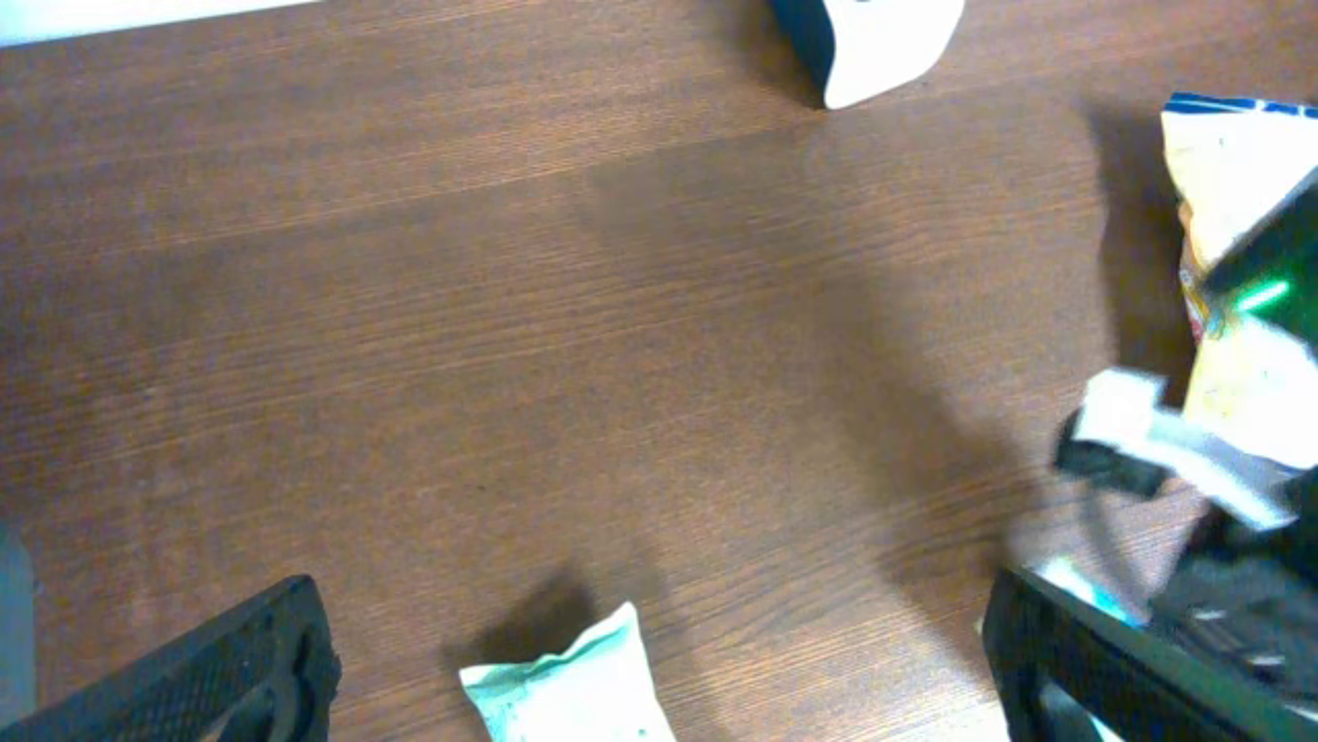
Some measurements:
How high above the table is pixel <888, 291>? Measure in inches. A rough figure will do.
0
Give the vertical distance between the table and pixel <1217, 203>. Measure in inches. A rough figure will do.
1
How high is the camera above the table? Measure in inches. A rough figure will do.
14
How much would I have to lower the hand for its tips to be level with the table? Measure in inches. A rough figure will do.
10
